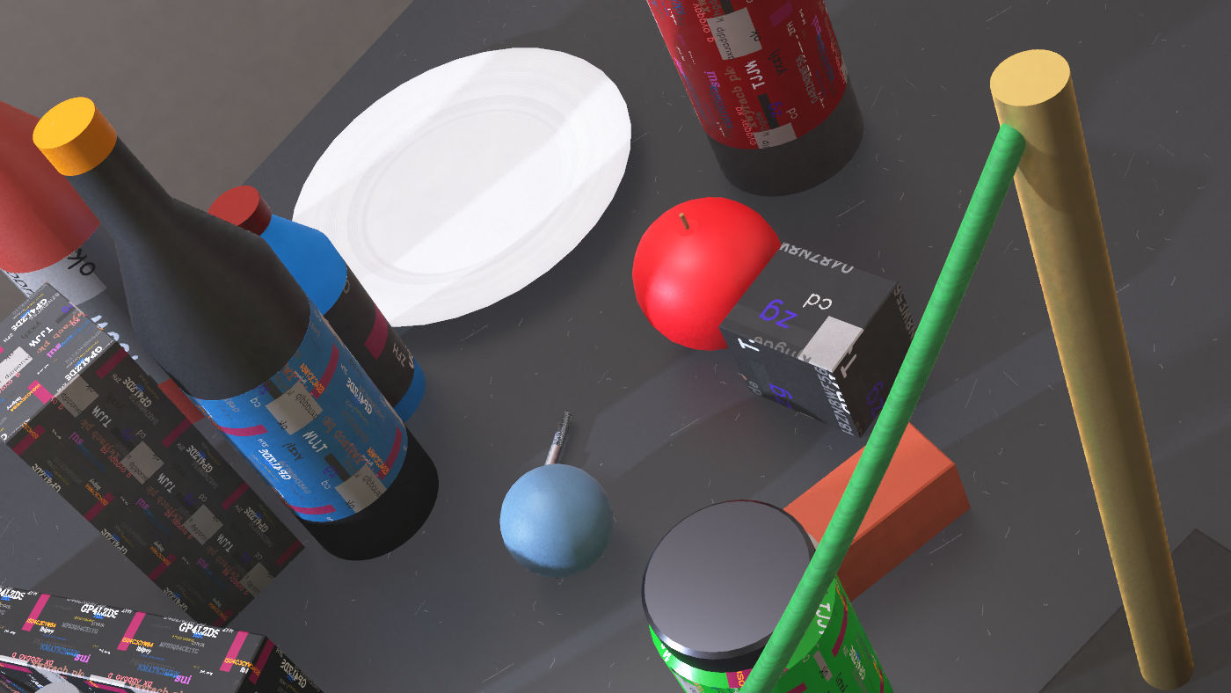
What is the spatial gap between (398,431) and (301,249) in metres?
0.108

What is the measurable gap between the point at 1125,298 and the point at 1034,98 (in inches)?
16.63

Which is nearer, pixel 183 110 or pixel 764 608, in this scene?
pixel 764 608

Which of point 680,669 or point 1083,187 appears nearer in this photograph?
point 1083,187

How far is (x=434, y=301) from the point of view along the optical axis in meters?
1.015

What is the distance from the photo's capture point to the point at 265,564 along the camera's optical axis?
0.933 m

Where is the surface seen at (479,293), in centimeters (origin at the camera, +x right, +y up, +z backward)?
(-7.9, 3.1, -100.5)

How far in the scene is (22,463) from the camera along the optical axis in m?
1.073

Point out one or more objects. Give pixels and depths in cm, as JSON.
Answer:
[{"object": "bolt", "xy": [559, 439], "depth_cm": 92.4}, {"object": "ball", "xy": [557, 521], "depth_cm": 83.4}]

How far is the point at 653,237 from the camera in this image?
89.9cm

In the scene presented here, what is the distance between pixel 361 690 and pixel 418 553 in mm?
81

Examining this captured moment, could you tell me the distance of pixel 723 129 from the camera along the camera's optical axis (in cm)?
95.7

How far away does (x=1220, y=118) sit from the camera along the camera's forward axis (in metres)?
0.910

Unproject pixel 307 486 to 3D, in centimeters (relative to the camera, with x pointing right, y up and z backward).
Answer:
(-15.6, -7.1, -87.5)

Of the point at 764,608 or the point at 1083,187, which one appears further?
the point at 764,608

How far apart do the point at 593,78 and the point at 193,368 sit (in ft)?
1.254

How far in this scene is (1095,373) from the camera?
55.3 centimetres

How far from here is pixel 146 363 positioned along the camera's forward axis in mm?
999
